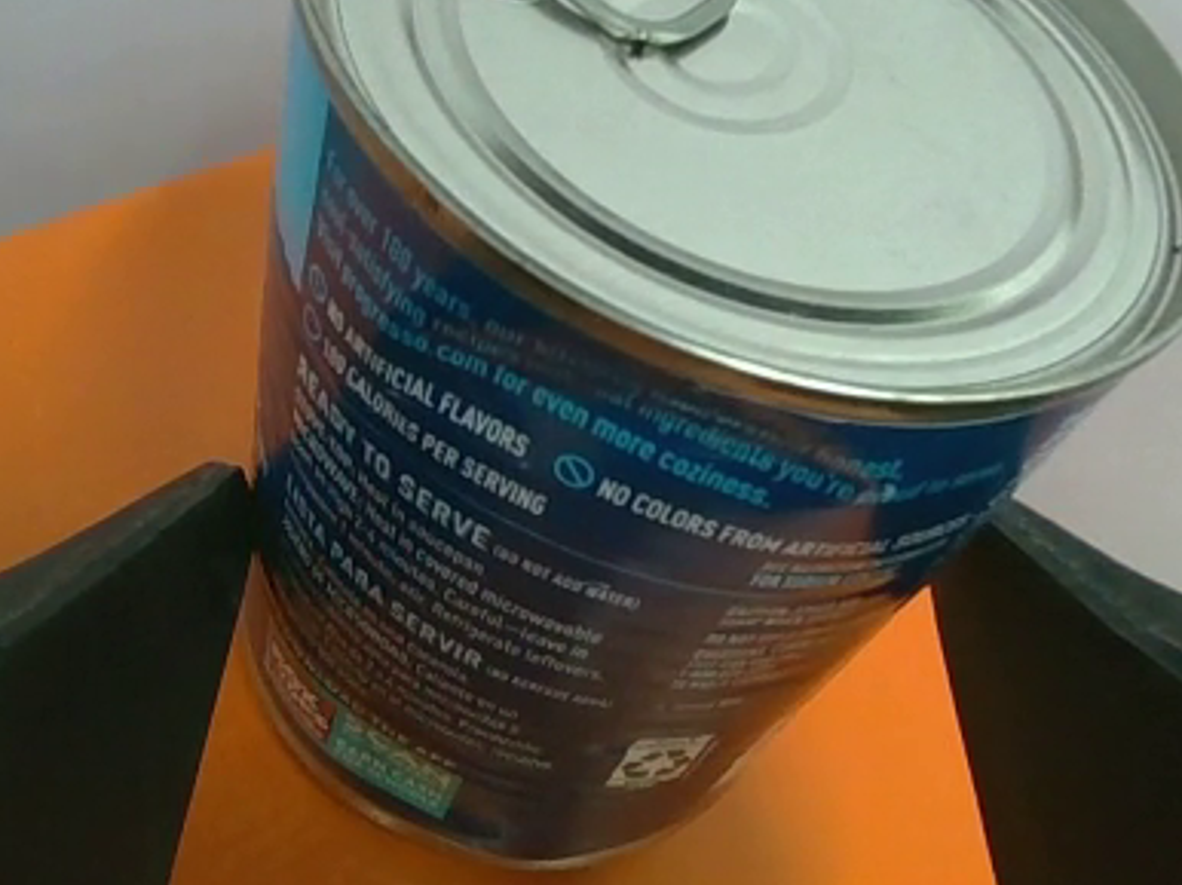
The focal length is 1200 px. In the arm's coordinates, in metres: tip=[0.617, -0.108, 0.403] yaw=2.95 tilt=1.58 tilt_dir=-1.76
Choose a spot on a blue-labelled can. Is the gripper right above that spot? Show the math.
Blue-labelled can: pixel (739, 188)
Where the gripper would land: (576, 500)
Offset right in the image ~ -0.013 m, after correcting for the viewing angle (in raw pixels, the point is right of the landing spot)
Offset up in the image ~ -0.015 m, after correcting for the viewing angle (in raw pixels, the point is above the landing spot)
Image right, in the arm's axes = (cos(yaw), sin(yaw)) = (cos(2.95), sin(2.95)) = (-0.982, 0.190)
Image up, in the arm's axes = (-sin(yaw), cos(yaw)) = (-0.190, -0.982)
Move = offset right * image right + offset up * image up = -0.013 * (-0.982, 0.190) + (-0.015) * (-0.190, -0.982) = (0.016, 0.012) m
Target = tip + move = (0.617, -0.108) + (0.016, 0.012) = (0.633, -0.096) m
Distance to move = sqrt(0.016**2 + 0.012**2) = 0.02000 m
Lined up (within 0.02 m)? 0.02000 >= 0.02, so no
